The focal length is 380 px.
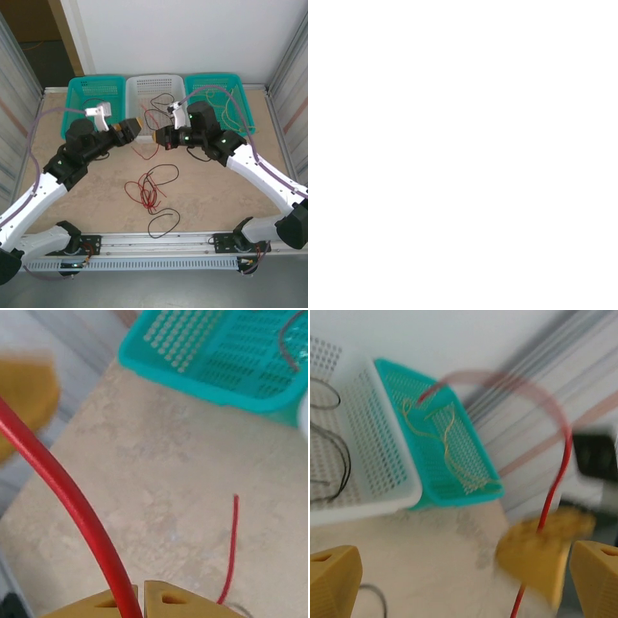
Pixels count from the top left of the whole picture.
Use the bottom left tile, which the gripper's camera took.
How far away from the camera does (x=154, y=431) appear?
538mm

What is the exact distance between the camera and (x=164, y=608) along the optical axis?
0.077 metres

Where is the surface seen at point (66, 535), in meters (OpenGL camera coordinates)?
(-0.129, -0.106, -0.551)

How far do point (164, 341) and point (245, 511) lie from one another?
0.250 m

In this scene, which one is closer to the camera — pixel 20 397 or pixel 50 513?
pixel 20 397

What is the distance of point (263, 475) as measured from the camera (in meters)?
0.409

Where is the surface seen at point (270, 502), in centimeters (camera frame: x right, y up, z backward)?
(12.0, -3.9, -39.2)

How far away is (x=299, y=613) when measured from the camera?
13.10 inches

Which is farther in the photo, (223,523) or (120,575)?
(223,523)

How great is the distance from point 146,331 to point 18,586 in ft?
1.368

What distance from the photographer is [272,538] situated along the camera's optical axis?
1.231 feet

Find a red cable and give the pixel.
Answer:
(27, 447)

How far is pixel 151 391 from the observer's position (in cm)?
57.8

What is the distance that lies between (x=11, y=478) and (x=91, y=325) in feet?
1.091

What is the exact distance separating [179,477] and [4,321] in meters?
0.397

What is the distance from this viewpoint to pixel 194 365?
20.88 inches

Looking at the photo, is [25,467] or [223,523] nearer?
[223,523]

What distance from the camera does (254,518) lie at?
39.4 cm
